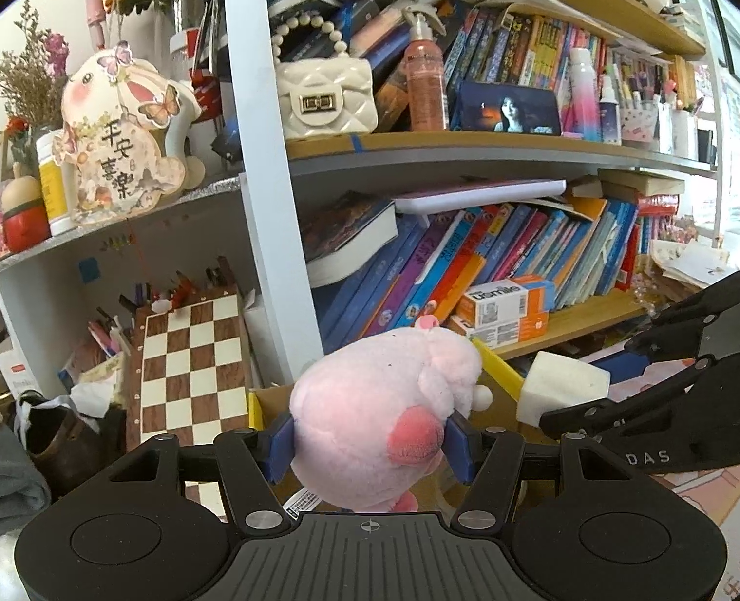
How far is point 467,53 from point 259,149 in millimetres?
319

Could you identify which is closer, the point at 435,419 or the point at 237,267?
the point at 435,419

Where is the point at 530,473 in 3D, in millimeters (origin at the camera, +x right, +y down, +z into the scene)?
(44, 47, 84)

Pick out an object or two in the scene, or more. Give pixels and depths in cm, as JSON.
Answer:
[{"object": "block", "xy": [561, 386], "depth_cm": 18.5}, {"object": "pink plush pig", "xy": [381, 418], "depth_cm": 11.6}, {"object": "chessboard", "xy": [191, 365], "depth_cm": 35.9}]

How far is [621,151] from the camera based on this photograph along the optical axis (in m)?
0.424

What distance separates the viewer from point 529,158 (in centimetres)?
51.1

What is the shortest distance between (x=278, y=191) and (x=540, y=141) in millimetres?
319

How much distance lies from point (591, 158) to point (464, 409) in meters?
0.612

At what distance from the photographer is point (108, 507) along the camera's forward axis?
0.165ft

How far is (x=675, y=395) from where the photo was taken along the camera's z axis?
105mm

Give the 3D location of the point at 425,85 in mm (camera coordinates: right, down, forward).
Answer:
(60, -239, 349)

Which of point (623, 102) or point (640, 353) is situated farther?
point (623, 102)

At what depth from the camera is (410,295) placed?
0.490 meters

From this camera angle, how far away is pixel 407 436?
0.360 ft

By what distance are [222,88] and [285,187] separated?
0.691 ft

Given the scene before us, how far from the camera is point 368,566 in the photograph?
0.046 meters

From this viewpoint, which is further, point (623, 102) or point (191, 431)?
point (623, 102)

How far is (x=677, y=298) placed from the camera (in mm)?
521
